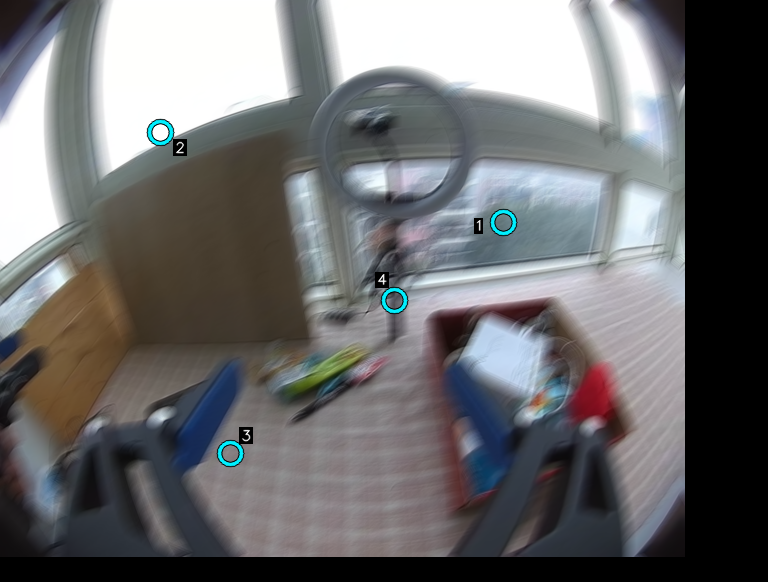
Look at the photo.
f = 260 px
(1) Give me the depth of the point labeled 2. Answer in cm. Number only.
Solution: 42.8
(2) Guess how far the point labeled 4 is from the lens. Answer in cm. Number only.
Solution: 49.1
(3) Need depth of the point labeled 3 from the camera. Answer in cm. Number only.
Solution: 31.8
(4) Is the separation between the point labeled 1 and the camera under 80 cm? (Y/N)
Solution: Y
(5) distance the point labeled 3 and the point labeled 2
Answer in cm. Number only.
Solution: 67.8
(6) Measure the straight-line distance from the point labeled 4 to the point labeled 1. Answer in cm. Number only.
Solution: 37.6
